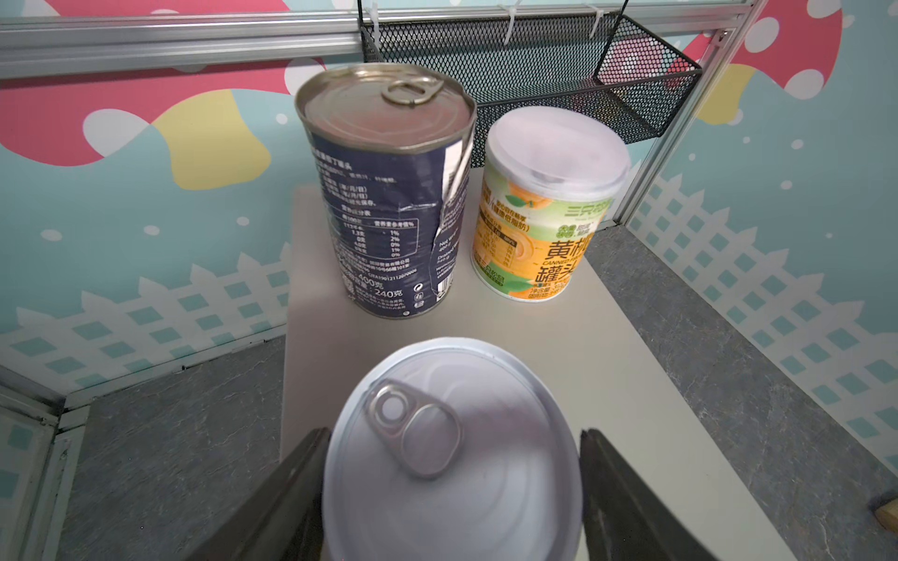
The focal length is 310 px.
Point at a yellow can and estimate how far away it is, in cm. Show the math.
Pixel: (556, 170)
Edge pixels: (484, 170), (593, 233)
Apparent span = √((593 − 484)² + (233 − 170)²) = 126 px
Actual span ≈ 6.7 cm
Depth = focal length × actual span ÷ apparent span = 310 × 6.7 ÷ 126 = 16.5 cm
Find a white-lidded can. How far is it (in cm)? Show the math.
Pixel: (453, 464)
Edge pixels: (328, 449), (576, 449)
Apparent span = 576 − 328 = 248 px
Actual span ≈ 7.2 cm
Depth = focal length × actual span ÷ apparent span = 310 × 7.2 ÷ 248 = 9.0 cm
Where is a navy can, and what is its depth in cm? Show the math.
Pixel: (388, 118)
Edge pixels: (325, 205), (469, 166)
Apparent span = √((469 − 325)² + (205 − 166)²) = 149 px
Actual span ≈ 6.6 cm
Depth = focal length × actual span ÷ apparent span = 310 × 6.6 ÷ 149 = 13.7 cm
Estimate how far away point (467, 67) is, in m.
0.409
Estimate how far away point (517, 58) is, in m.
0.422
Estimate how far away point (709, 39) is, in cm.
58.3
